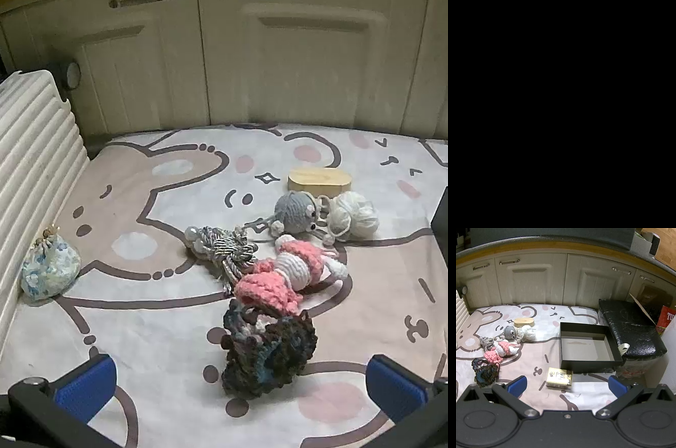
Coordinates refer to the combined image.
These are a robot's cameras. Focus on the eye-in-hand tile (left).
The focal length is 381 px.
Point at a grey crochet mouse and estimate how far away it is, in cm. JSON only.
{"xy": [295, 212], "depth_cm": 46.3}
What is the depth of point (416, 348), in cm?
38.1
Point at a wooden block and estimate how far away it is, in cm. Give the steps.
Location: (319, 180)
Edge pixels: (288, 179), (350, 184)
Size in pixels = √((350 − 288)² + (184 − 179)²) = 62 px
Physical size ≈ 8.7 cm
Distance = focal length × physical size ÷ size in pixels = 381 × 8.7 ÷ 62 = 53.5 cm
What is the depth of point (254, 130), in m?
0.67
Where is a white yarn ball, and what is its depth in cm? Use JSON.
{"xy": [355, 214], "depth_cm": 45.7}
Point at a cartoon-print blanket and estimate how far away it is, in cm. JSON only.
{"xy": [151, 316], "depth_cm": 44.3}
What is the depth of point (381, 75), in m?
0.56
